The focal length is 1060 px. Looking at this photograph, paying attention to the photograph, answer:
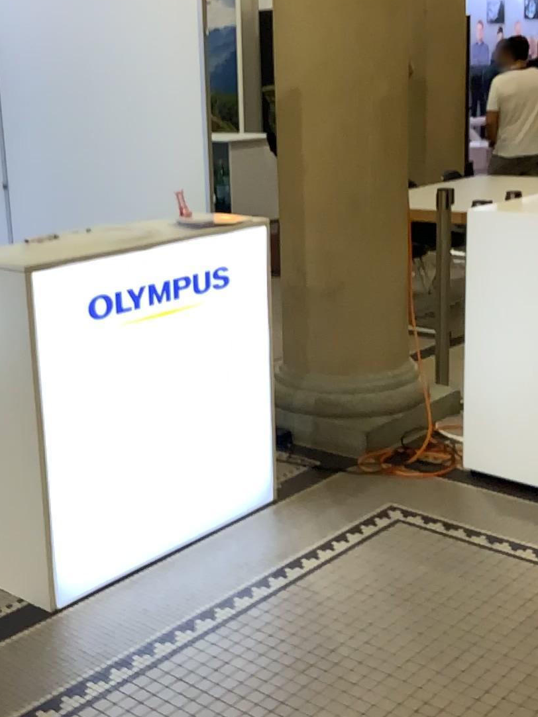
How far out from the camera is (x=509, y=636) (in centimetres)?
289

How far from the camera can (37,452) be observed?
117 inches

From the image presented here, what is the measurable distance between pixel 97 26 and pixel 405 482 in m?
2.14

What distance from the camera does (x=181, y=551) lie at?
3434 mm

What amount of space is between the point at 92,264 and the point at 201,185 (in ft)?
3.61

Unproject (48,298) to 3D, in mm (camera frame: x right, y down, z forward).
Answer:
(-612, -165, 2913)

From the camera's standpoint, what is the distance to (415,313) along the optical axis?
14.6ft

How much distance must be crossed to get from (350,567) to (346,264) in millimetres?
1429

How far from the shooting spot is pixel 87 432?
10.2 ft

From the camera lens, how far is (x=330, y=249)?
428 cm

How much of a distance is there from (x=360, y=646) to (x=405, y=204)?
2059mm

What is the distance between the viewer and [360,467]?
13.7 feet

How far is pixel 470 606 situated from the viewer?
3050 millimetres

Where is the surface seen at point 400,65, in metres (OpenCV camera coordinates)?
(0.52, -1.16, 4.19)

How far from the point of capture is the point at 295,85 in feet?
13.5

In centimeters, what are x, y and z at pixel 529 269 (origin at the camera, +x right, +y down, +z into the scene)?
(90, -31, 369)
